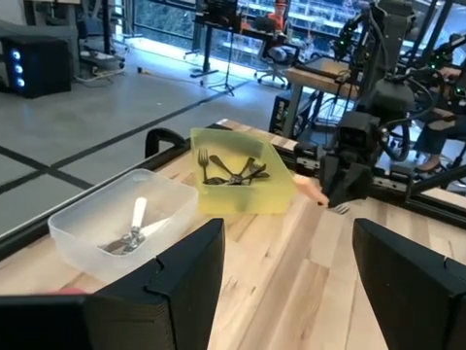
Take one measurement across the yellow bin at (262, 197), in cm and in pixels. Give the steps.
Real size: about 19.9 cm
Edge pixels: (194, 171), (288, 170)
Apparent size = sqrt((288 - 194)^2 + (171 - 170)^2) = 94 px
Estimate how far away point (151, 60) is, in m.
4.462
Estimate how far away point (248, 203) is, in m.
0.582
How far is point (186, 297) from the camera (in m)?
0.069
